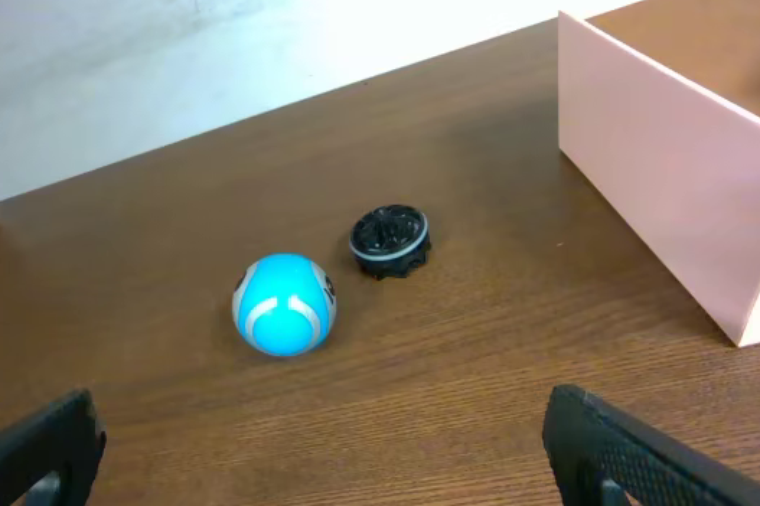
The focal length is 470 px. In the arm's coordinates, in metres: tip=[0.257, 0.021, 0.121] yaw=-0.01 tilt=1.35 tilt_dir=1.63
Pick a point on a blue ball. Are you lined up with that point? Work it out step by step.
Blue ball: at (284, 304)
Where the gripper would land if it went straight down: below the image
Gap right in the image ≈ -0.051 m
Gap up in the image ≈ 0.121 m
Image right, in the arm's axes = (cos(yaw), sin(yaw)) = (cos(-0.01), sin(-0.01)) = (1.000, -0.010)
Image up, in the arm's axes = (-sin(yaw), cos(yaw)) = (0.010, 1.000)
Move = gap right · image right + gap up · image up = -0.051 · (1.000, -0.010) + 0.121 · (0.010, 1.000) = (-0.050, 0.122) m
Goal = tip + move = (0.257, 0.021) + (-0.050, 0.122) = (0.207, 0.143) m
Distance to move = √((-0.050)² + 0.122²) = 0.132 m
Lined up (within 0.02 m)? 0.132 ≥ 0.02, so no
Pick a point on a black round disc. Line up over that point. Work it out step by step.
Black round disc: at (390, 240)
Where the gripper would land if it went straight down: below the image
Gap right in the image ≈ 0.007 m
Gap up in the image ≈ 0.186 m
Image right, in the arm's axes = (cos(yaw), sin(yaw)) = (cos(-0.01), sin(-0.01)) = (1.000, -0.010)
Image up, in the arm's axes = (-sin(yaw), cos(yaw)) = (0.010, 1.000)
Move = gap right · image right + gap up · image up = 0.007 · (1.000, -0.010) + 0.186 · (0.010, 1.000) = (0.009, 0.186) m
Goal = tip + move = (0.257, 0.021) + (0.009, 0.186) = (0.266, 0.207) m
Distance to move = √(0.009² + 0.186²) = 0.186 m
Lined up to begin with (within 0.02 m)? 0.186 ≥ 0.02, so no
